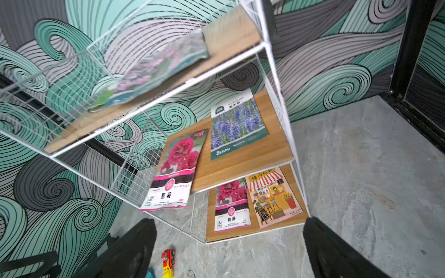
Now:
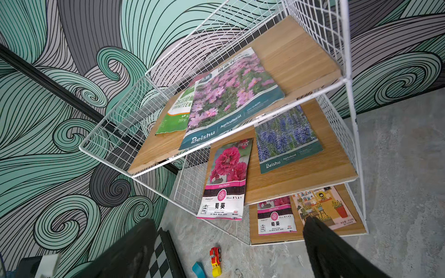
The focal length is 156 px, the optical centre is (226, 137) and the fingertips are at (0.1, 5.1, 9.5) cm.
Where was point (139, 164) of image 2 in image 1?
[59, 139]
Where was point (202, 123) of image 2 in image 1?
[130, 87]
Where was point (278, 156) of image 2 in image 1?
[229, 144]
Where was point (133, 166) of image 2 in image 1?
[52, 143]
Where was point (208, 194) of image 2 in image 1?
[155, 185]
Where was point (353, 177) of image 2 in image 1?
[290, 158]
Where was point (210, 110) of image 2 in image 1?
[143, 77]
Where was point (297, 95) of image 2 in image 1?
[222, 57]
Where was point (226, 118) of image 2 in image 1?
[153, 81]
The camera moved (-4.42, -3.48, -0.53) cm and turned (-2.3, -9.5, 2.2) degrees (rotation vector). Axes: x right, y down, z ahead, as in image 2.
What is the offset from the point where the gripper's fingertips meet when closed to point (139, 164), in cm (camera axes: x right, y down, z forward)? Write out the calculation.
Match in image 1: (59, 139)
Lens distortion: small
With the camera's turn undone = (59, 139) rotated by (2.3, 9.5, -2.2) degrees = (107, 138)
Shift in x = 107 - 139 = -32 px
Pixels from centre = 107 - 226 = -119 px
Depth = (focal length × move right - pixels from centre × move ahead) / shift = (156 × (-4.42) - (-119) × (-0.53)) / (-32) = (-689.52 - 63.07) / (-32) = -752.59 / (-32) = 23.5 cm
Right of the camera ≈ -13.1 cm
Down from the camera ≈ 3.9 cm
From the fingertips = (right, down, depth) - fingertips = (-13.1, 3.9, 23.5) - (0.1, 5.1, 9.5) = (-13.2, -1.2, 14.0) cm
If I closed now, would that point be between the fingertips? no
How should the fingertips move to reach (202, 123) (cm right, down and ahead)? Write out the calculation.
Match in image 1: (130, 87)
Lens distortion: small
With the camera's turn undone = (130, 87) rotated by (2.3, 9.5, -2.2) degrees = (160, 87)
Shift in x = 160 - 202 = -42 px
Pixels from centre = 160 - 226 = -66 px
Depth = (focal length × move right - pixels from centre × move ahead) / shift = (156 × (-4.42) - (-66) × (-0.53)) / (-42) = (-689.52 - 34.98) / (-42) = -724.5 / (-42) = 17.2 cm
Right of the camera ≈ -2.6 cm
Down from the camera ≈ -1.4 cm
From the fingertips = (right, down, depth) - fingertips = (-2.6, -1.4, 17.2) - (0.1, 5.1, 9.5) = (-2.7, -6.5, 7.7) cm
If I closed now, would that point be between the fingertips? no
